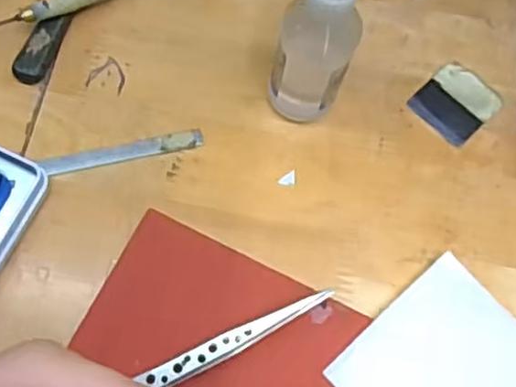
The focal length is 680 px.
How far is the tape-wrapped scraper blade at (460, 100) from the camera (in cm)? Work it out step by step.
Endpoints: (428, 80), (482, 127)
Real span ≈ 3.7 cm
Apparent span = sqrt((482 - 428)^2 + (127 - 80)^2) = 72 px
Distance from the camera = focal length * real span / apparent span = 680 * 3.7 / 72 = 34.9 cm
